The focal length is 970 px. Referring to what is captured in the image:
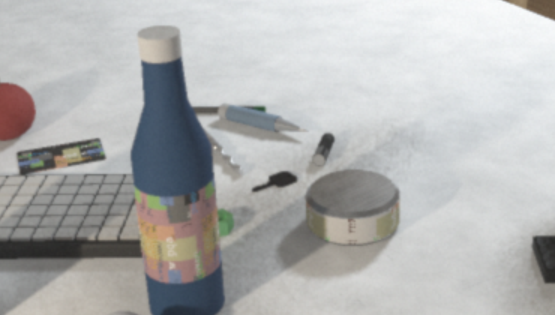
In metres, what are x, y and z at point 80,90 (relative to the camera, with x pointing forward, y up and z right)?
(1.192, 0.081, -0.237)

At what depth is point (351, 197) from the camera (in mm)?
861

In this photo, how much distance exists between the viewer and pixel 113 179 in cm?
95.3

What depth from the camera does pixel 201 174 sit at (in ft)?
2.36

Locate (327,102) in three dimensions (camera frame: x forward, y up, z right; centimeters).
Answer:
(112.6, 6.3, 5.8)

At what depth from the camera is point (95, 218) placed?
889 mm

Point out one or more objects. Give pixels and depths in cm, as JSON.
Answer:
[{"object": "can", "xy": [353, 207], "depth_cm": 84.5}, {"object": "card", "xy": [60, 156], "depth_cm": 103.7}]

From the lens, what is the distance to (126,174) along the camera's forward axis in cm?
96.6

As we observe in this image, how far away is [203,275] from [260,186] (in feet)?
0.69

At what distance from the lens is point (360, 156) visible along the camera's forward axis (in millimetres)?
1003

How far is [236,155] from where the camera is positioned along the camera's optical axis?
1.02 m

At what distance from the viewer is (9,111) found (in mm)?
1044
